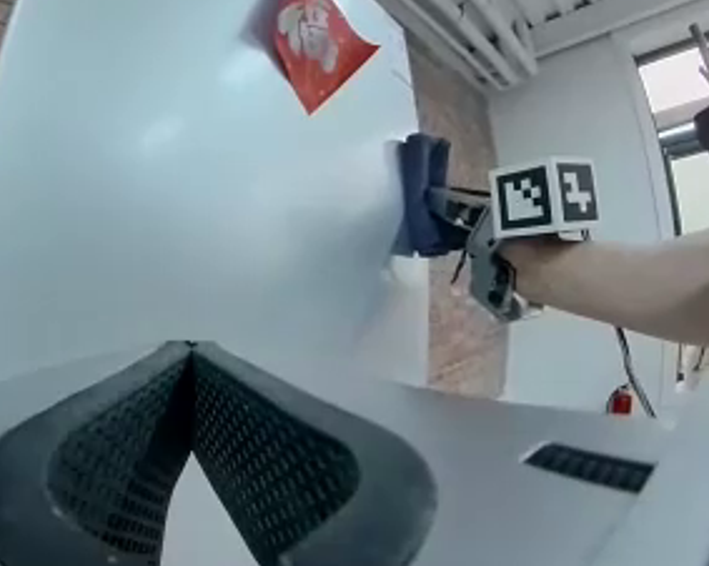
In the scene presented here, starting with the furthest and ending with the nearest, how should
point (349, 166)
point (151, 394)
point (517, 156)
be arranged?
point (517, 156)
point (349, 166)
point (151, 394)

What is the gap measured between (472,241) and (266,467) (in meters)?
0.363

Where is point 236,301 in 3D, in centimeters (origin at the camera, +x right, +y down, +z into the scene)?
(-8.2, 1.6, 27.5)

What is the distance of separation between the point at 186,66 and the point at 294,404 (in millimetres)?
246

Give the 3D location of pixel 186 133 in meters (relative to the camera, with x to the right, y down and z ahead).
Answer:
(-0.110, -0.099, 0.228)

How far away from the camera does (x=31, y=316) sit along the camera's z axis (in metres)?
0.158

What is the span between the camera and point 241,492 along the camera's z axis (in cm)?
9.9

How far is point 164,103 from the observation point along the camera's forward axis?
0.211 m

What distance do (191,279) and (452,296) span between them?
79.62 inches

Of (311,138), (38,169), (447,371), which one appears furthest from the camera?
(447,371)

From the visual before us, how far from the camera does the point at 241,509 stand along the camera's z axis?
0.099m

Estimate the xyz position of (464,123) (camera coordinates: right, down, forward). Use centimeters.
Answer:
(77.9, -98.6, 251.2)

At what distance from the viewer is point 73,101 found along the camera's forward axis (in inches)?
6.30

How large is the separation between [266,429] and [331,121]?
336 millimetres

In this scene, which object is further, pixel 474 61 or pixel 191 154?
pixel 474 61

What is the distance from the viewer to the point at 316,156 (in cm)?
34.5

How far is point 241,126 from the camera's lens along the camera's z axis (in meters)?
0.269

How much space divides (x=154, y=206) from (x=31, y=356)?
0.117 metres

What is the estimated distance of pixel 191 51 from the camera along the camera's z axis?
22.5 centimetres

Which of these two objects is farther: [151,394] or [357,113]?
[357,113]

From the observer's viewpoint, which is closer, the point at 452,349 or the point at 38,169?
the point at 38,169

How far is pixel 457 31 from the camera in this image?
2036 mm

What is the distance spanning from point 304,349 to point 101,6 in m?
0.314
